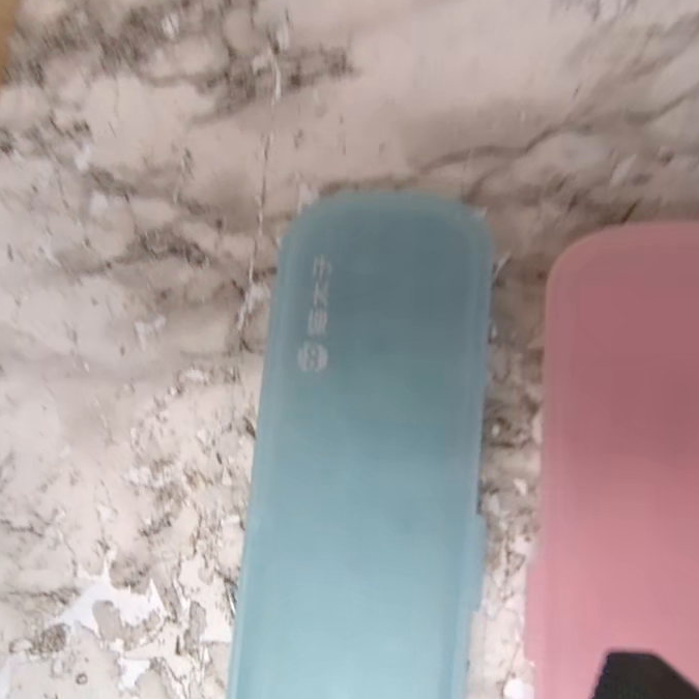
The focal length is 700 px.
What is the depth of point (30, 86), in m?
0.33
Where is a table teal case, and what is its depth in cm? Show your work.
Location: (360, 577)
Opposite edges: (245, 550), (481, 575)
Span in the image = sqrt((481 - 245)^2 + (575 - 550)^2) = 237 px
Physical span ≈ 7.6 cm
Distance = focal length * physical span / span in the image = 700 * 7.6 / 237 = 22.4 cm
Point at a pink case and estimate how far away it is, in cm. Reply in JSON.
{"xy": [692, 542], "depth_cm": 19.5}
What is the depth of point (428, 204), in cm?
23.3
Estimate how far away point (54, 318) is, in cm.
30.2
